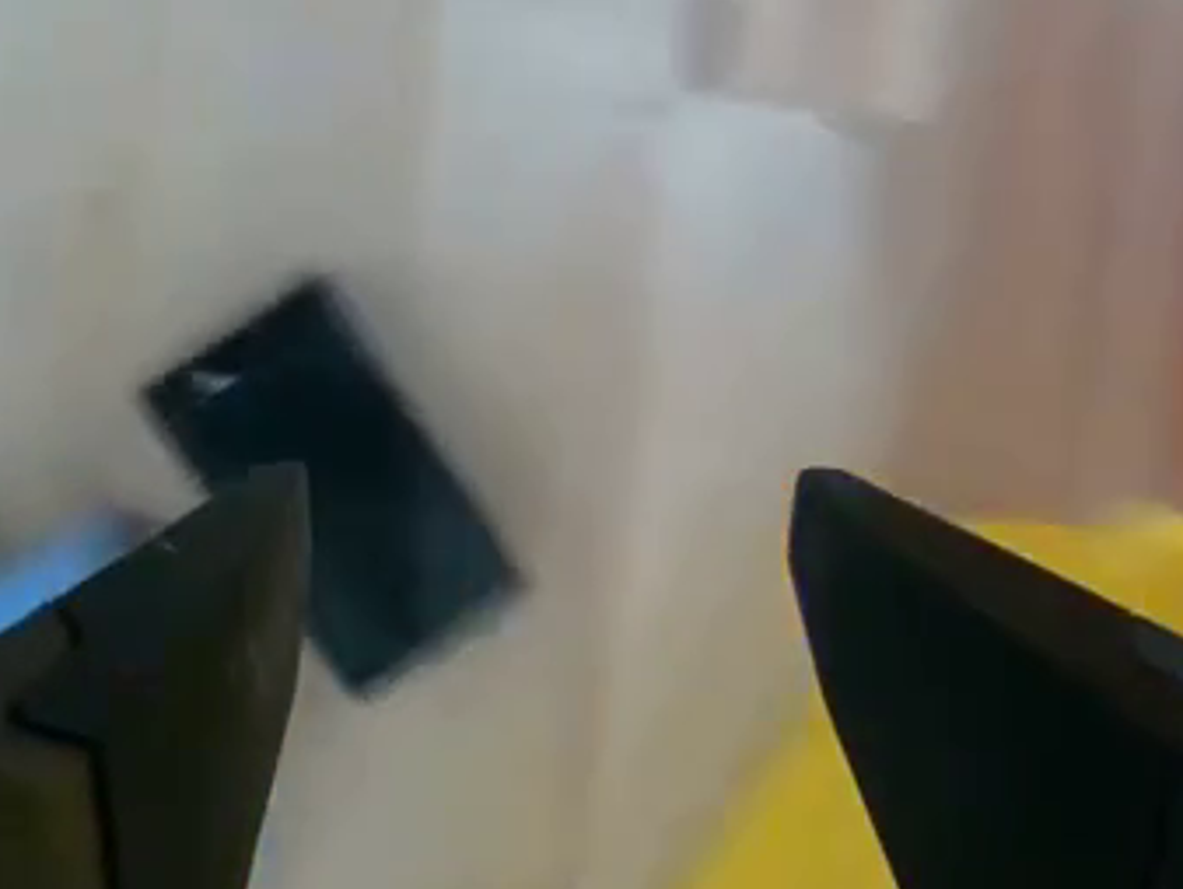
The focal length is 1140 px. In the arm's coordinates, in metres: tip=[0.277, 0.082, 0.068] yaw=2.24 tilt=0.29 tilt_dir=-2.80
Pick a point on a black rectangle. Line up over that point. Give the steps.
Black rectangle: pixel (341, 502)
Where the gripper would land: (462, 384)
Gap right in the image ≈ -0.021 m
Gap up in the image ≈ -0.015 m
Image right, in the arm's axes = (cos(yaw), sin(yaw)) = (cos(2.24), sin(2.24)) = (-0.620, 0.784)
Image up, in the arm's axes = (-sin(yaw), cos(yaw)) = (-0.784, -0.620)
Move = gap right * image right + gap up * image up = -0.021 * (-0.620, 0.784) + (-0.015) * (-0.784, -0.620) = (0.025, -0.007) m
Target = tip + move = (0.277, 0.082) + (0.025, -0.007) = (0.302, 0.075) m
Length of the move = sqrt(0.025^2 + (-0.007)^2) = 0.026 m
Already lined up (within 0.02 m)? 0.026 >= 0.02, so no
